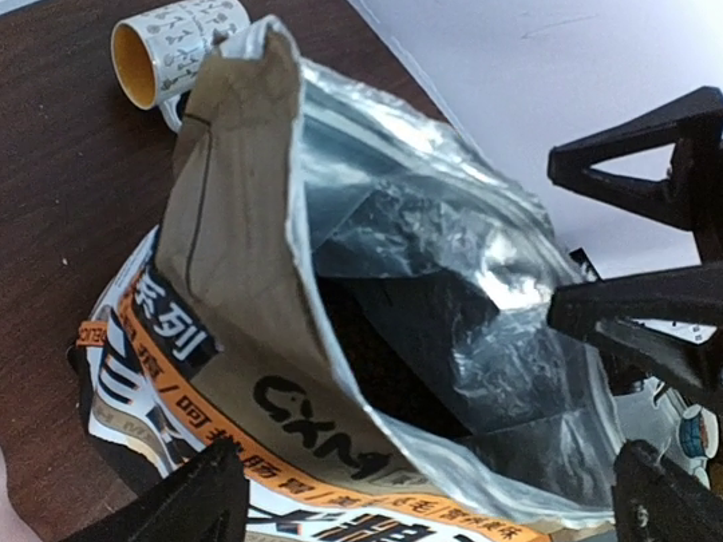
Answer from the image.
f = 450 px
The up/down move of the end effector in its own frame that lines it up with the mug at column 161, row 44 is 107mm up.
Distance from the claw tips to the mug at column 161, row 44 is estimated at 378mm.
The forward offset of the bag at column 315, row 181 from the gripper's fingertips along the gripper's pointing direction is 65mm.
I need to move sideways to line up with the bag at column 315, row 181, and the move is 36mm left.
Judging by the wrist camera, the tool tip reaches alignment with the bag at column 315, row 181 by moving up.
